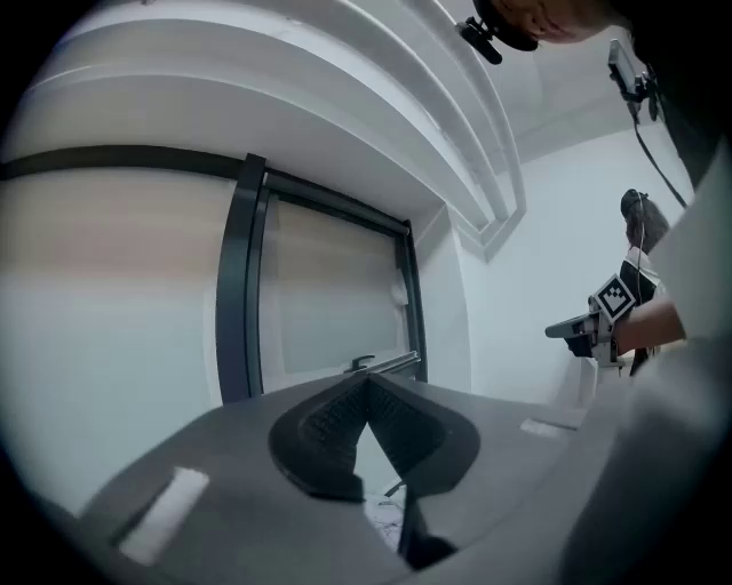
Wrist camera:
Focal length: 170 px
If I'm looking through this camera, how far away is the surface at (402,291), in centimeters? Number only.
102
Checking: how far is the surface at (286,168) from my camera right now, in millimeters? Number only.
595
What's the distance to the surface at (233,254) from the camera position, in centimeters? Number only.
44
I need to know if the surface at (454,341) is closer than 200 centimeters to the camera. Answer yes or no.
Yes.
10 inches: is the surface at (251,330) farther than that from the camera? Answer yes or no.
Yes.
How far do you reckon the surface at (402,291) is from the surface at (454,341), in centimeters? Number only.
41
